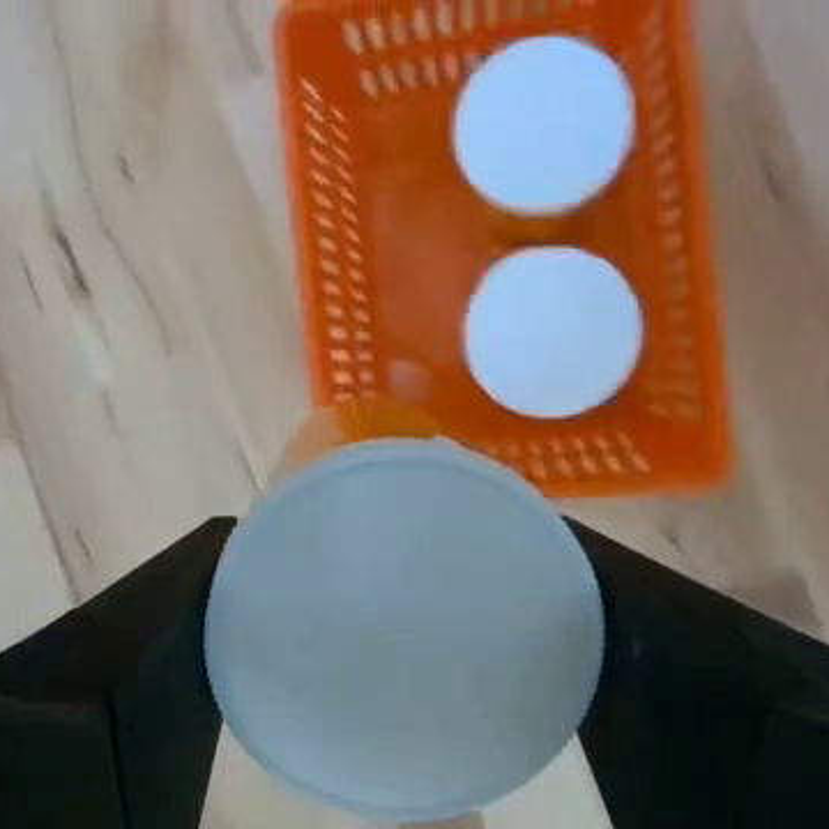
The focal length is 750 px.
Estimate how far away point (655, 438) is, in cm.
21.8
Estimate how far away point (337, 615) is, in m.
0.09
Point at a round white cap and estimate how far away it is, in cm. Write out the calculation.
Position in the image: (406, 611)
Opposite edges: (229, 542), (581, 718)
Span in pixels = √((581 − 229)² + (718 − 542)²) = 394 px
True span ≈ 4.6 cm
Depth = focal length × true span / span in pixels = 750 × 4.6 / 394 = 8.8 cm
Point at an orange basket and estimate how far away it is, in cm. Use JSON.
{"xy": [401, 242], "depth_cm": 26.7}
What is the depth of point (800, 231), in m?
0.24
